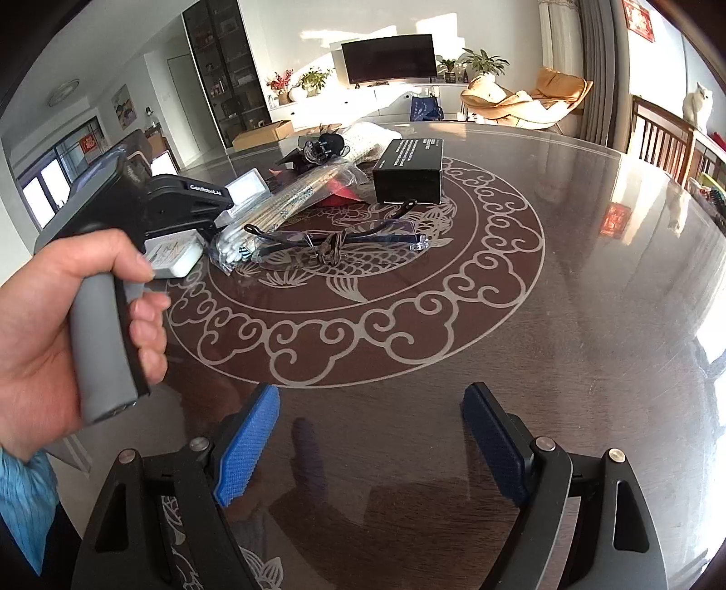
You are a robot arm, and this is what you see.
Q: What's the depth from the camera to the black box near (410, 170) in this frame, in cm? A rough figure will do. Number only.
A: 21
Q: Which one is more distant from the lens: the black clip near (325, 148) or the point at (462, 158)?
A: point at (462, 158)
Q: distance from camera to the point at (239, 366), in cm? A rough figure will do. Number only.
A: 15
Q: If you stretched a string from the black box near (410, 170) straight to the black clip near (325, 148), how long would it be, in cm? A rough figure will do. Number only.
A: 10
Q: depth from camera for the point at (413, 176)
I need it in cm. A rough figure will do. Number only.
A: 21
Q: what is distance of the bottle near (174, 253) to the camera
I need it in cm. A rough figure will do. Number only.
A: 23
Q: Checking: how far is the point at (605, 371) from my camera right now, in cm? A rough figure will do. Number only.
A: 11
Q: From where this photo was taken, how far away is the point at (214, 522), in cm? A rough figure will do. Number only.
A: 4
